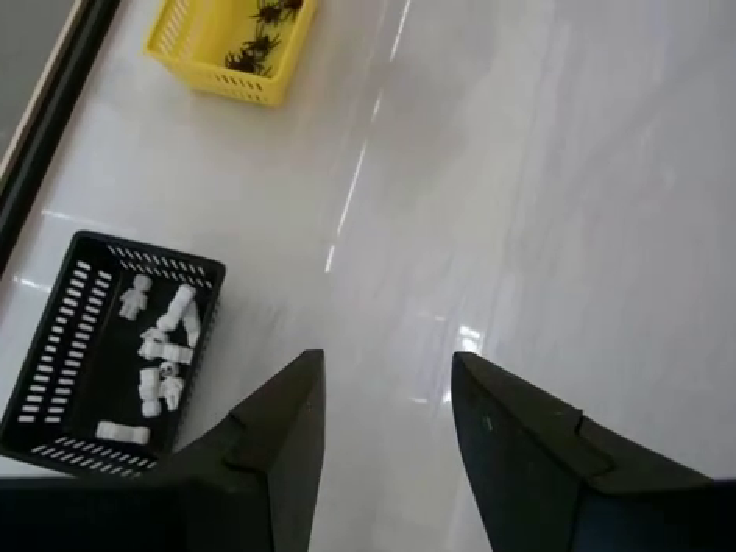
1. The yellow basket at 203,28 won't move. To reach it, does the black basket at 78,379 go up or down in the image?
Up
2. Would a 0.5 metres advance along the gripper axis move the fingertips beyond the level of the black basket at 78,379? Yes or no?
Yes
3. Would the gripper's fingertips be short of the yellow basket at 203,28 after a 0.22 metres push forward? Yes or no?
Yes
